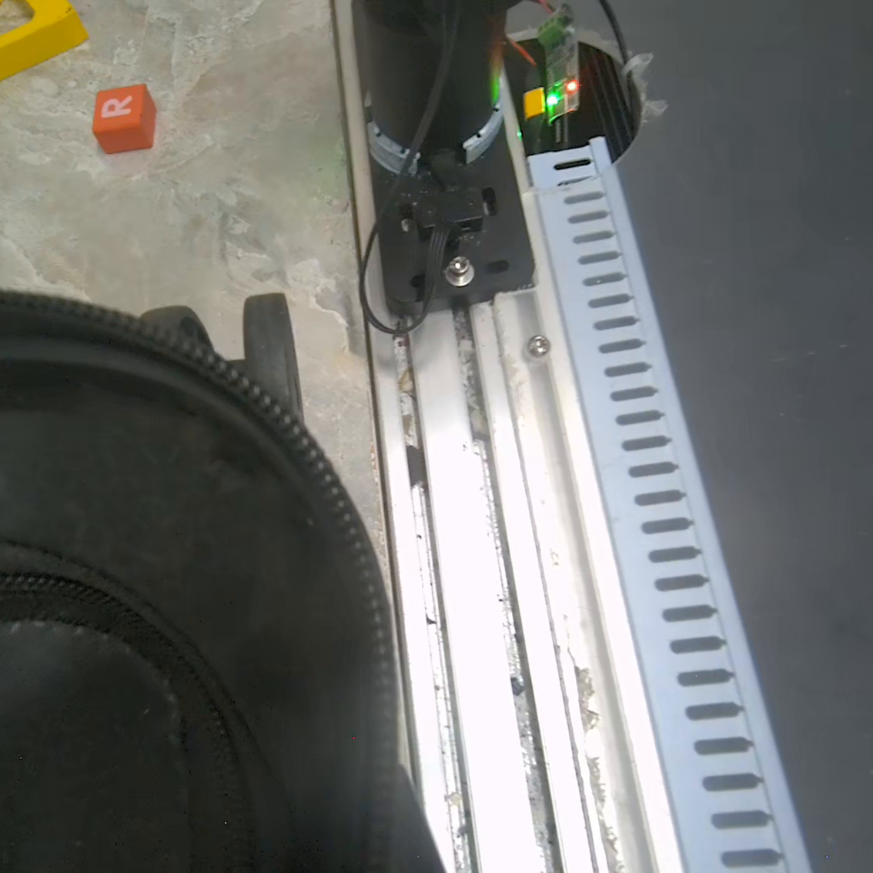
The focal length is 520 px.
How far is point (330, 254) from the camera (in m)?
0.265
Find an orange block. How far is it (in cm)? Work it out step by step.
Location: (124, 123)
Opposite edges: (93, 123), (155, 114)
Apparent size = √((155 − 93)² + (123 − 114)²) = 63 px
Physical size ≈ 3.4 cm
Distance = focal length × physical size ÷ apparent size = 520 × 3.4 ÷ 63 = 28.1 cm
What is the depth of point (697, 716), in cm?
18.5
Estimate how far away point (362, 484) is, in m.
0.231
